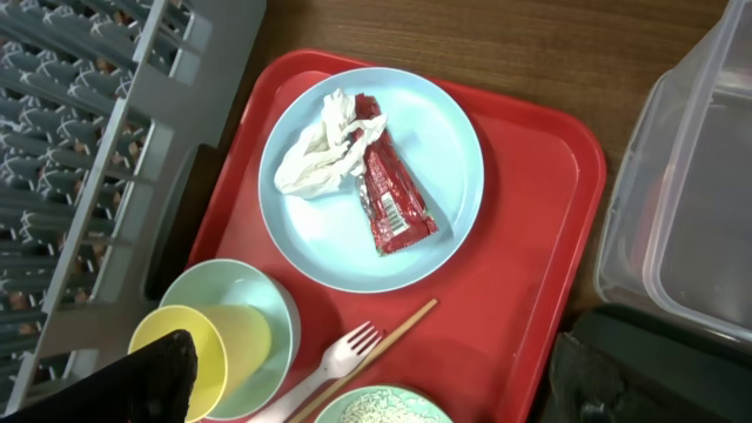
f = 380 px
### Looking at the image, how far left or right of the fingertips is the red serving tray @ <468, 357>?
7 cm to the right or so.

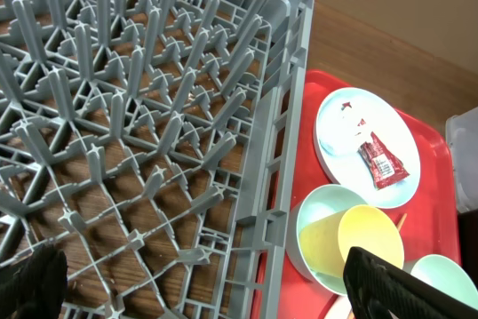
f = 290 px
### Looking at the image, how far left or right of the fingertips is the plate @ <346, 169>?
20 cm to the right or so.

